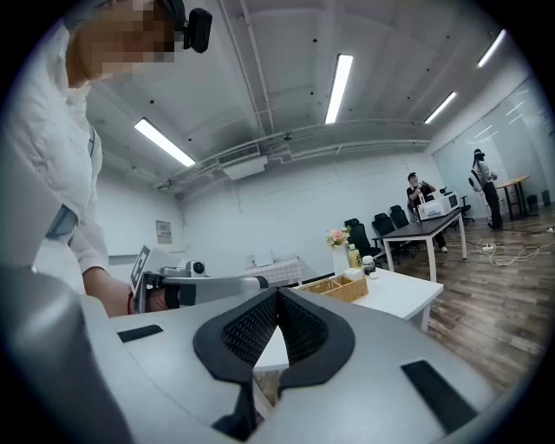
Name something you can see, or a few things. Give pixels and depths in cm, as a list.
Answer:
- basket [342, 288]: 47.7 cm

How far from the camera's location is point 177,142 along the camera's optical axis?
194.2 cm

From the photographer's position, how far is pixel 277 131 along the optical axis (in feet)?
8.768

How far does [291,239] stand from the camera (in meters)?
2.877

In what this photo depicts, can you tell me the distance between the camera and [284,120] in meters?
2.405

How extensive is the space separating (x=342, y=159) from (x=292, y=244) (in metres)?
2.566

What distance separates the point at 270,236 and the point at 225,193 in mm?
1571

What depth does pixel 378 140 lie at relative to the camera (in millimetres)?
2414

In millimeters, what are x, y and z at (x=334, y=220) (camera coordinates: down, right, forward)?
(-69, 1291, 2863)

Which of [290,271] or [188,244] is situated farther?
[188,244]

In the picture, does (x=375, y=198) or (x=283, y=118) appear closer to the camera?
(x=283, y=118)

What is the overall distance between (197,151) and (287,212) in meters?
2.454

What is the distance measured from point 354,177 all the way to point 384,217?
125.0 cm

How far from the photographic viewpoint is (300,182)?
304.7 cm

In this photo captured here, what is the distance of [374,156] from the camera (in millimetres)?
2974

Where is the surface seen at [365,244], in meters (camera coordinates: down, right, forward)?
(0.457, 1.877, 2.488)

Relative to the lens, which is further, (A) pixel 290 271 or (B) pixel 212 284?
(A) pixel 290 271

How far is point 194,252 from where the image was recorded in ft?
9.786
